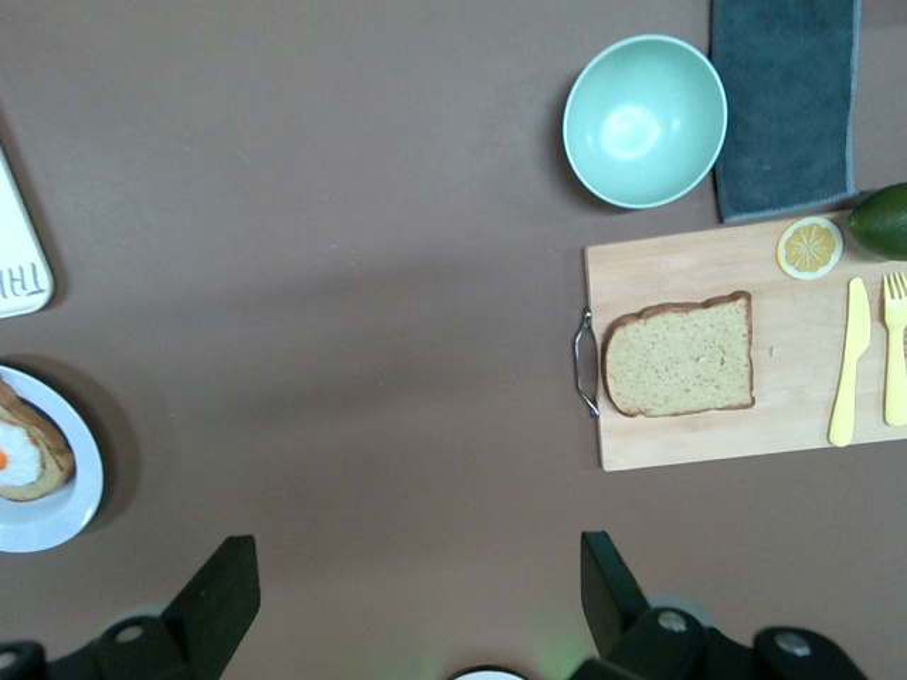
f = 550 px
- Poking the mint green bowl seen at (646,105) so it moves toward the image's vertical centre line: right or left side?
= right
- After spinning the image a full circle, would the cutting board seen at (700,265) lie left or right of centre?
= right
